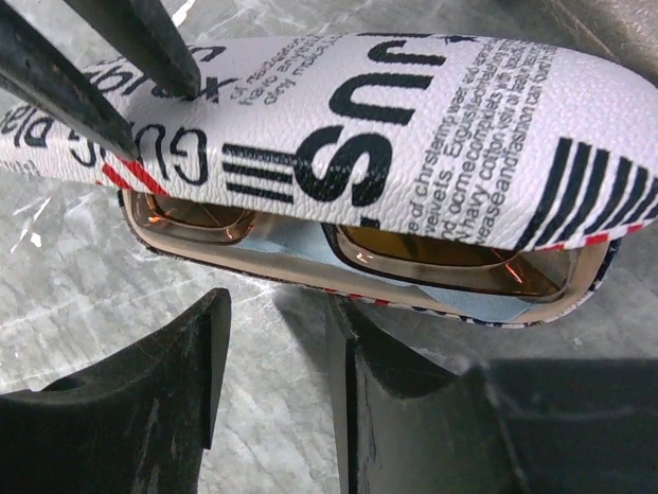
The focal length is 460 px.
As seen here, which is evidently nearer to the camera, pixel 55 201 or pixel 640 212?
pixel 640 212

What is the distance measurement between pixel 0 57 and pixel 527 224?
3.05 inches

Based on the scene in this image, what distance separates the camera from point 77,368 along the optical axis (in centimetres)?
20.4

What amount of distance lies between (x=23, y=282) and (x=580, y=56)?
246 mm

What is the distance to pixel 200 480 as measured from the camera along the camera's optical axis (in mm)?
177

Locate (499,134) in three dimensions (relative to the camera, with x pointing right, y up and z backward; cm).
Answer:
(2.5, 1.7, -7.0)

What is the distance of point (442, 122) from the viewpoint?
0.239 feet

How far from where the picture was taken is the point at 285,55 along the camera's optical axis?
0.096m

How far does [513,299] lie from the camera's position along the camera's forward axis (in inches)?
3.90

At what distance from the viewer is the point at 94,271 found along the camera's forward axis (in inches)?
7.89

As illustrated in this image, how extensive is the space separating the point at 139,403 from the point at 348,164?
47mm

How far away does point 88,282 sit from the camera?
202 mm

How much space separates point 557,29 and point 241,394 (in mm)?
155

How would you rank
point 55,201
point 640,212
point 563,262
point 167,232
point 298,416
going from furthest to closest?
point 55,201 > point 298,416 > point 167,232 > point 563,262 > point 640,212

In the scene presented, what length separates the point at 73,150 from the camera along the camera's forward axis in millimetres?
88

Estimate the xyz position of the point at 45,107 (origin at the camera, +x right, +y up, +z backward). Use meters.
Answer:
(-0.044, 0.022, -0.068)

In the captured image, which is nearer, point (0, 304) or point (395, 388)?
point (395, 388)

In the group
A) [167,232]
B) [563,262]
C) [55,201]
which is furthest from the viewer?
[55,201]

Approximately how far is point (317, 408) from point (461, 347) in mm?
53

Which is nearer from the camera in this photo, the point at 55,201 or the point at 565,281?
the point at 565,281

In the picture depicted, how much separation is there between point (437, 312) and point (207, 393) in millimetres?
59

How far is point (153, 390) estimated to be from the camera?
2.78 inches

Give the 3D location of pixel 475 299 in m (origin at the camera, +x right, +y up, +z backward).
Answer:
(0.031, -0.011, -0.102)
